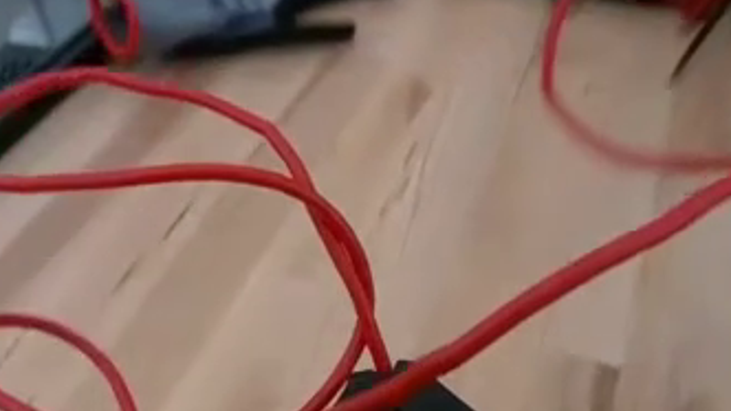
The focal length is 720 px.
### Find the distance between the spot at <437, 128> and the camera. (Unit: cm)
around 44.2 centimetres

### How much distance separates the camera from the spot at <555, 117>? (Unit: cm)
around 44.8 centimetres

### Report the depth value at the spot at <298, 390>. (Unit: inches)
around 12.0 inches

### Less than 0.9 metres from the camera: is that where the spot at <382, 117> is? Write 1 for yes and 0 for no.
1

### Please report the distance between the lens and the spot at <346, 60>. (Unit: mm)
around 496 millimetres

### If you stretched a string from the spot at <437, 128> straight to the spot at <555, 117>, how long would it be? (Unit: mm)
around 73 millimetres

